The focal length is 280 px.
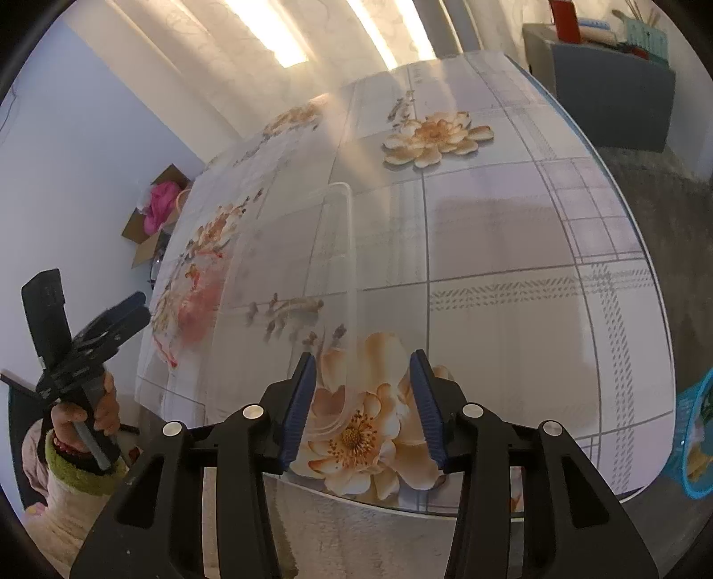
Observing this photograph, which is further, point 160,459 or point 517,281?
point 517,281

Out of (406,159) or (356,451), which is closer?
(356,451)

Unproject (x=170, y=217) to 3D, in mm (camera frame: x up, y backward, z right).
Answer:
(323, -913, -815)

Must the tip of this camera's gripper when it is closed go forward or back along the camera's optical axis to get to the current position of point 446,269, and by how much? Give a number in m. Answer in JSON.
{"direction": "forward", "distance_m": 0.028}

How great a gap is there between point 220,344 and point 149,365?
0.176 m

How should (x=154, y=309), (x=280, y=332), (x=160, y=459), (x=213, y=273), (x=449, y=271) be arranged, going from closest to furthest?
(x=160, y=459) → (x=449, y=271) → (x=280, y=332) → (x=213, y=273) → (x=154, y=309)

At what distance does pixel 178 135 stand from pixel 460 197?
1.157m

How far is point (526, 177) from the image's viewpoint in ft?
0.519

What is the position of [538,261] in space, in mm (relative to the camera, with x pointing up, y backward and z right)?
(19, -133, 100)

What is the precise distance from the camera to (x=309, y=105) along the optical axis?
39.7 cm

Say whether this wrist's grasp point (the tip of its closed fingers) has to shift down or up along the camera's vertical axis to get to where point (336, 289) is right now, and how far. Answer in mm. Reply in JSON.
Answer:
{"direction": "up", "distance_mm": 40}

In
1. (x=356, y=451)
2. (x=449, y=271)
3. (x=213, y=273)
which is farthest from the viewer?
(x=213, y=273)

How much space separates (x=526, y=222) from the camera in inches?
5.75

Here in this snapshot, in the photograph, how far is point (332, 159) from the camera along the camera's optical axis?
0.886 ft

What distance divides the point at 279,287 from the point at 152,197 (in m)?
1.163

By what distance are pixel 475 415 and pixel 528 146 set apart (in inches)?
8.15

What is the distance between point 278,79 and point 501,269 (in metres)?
1.128

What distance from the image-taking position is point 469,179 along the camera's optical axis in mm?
179

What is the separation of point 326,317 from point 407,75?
35.9 cm

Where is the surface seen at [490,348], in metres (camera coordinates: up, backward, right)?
(-0.028, -0.127, 0.065)

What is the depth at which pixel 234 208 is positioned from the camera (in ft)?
1.081

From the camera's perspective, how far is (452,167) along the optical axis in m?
0.191

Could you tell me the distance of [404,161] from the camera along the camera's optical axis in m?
0.217

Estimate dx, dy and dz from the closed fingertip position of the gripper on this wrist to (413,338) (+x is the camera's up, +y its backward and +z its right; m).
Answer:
(0.012, -0.019, 0.027)

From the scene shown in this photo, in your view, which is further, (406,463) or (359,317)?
(359,317)

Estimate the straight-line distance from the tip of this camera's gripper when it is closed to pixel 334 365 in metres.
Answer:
0.039

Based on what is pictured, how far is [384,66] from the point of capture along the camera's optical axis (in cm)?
71.8
